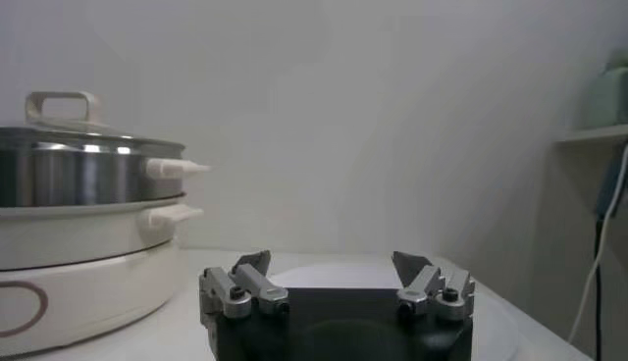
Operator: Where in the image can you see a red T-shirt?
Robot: I don't see the red T-shirt anywhere in the frame.
Operator: the depth at the steamer?
Robot: Around 32.4cm.
Operator: What depth would a depth sensor at the camera report for the point at <275, 32>?
Robot: 71.8cm or so.
Operator: Find a plate. Give the pixel, then the depth in centimeters.
Robot: <339, 277>, 53.3cm
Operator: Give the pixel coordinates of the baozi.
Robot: I'd need a view that shows the baozi, and this one doesn't.
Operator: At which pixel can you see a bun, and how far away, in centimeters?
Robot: I can't tell, because I don't see any bun.
Operator: How much distance separates the camera from the point at <253, 77>?
Robot: I'd say 72.4cm.
